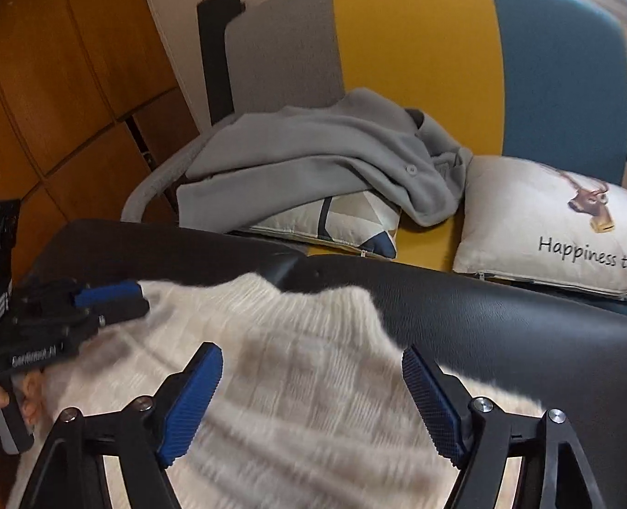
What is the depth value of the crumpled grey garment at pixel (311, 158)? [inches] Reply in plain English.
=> Somewhere near 19.2 inches.
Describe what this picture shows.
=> A gripper is held over a fuzzy cream knitted garment lying on a black padded surface, with a second gripper at the left and a seat holding cushions and a grey garment behind.
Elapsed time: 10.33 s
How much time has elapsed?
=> The elapsed time is 10.33 s.
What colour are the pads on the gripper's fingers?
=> Dark blue
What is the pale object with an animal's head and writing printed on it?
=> It is a cushion.
